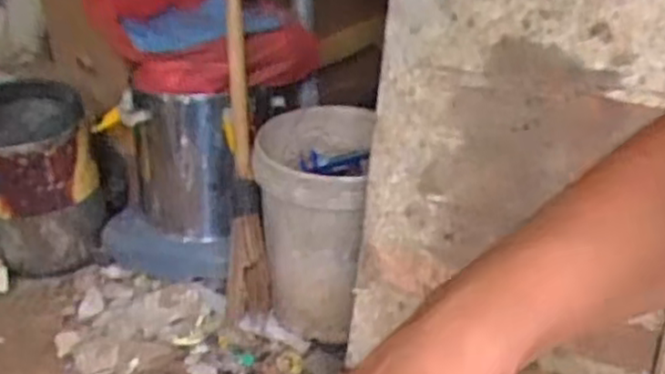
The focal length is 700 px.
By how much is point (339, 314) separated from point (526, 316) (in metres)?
1.097

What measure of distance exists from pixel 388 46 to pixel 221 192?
1.711 ft

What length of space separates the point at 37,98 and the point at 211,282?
23.20 inches

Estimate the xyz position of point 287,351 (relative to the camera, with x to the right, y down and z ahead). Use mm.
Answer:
(-84, 308, 1309)

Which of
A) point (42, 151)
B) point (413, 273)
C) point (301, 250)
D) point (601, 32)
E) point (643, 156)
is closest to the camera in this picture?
point (643, 156)

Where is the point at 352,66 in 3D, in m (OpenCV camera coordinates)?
(0.060, -0.364, 2.148)

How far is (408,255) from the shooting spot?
1.065 meters

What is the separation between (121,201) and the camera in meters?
1.658

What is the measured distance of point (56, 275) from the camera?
5.208 ft

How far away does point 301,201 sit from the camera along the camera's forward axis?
3.961 ft

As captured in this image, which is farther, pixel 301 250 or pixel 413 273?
pixel 301 250

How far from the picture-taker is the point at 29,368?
4.167ft

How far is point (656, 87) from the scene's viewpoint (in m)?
0.801

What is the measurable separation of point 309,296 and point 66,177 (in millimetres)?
582

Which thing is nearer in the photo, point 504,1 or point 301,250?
point 504,1

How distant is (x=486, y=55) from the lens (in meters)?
0.958

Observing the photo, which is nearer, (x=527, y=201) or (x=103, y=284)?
(x=527, y=201)

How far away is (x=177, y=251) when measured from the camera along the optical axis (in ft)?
4.849

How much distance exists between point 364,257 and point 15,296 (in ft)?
2.716

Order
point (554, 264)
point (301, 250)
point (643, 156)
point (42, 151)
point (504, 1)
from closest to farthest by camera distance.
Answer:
point (554, 264), point (643, 156), point (504, 1), point (301, 250), point (42, 151)

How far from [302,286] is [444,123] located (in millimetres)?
466

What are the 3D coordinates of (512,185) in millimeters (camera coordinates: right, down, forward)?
(243, -2, 946)

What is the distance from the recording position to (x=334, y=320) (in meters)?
1.339
